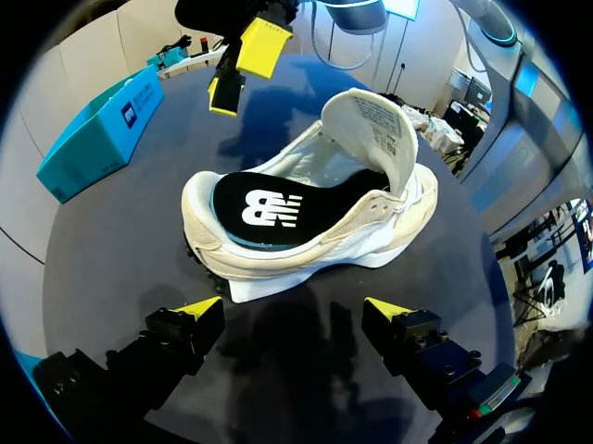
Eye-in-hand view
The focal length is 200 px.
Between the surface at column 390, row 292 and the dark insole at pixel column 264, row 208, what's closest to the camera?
Pretty sure it's the dark insole at pixel column 264, row 208.

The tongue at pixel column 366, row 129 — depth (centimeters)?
11.4 cm, roughly.

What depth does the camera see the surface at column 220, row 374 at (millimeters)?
The depth is 143 mm.

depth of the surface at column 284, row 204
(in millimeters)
Around 143 mm.

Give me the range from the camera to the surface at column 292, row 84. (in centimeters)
Estimated at 43.0 cm.

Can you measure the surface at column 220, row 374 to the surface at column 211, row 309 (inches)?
approx 4.9 in

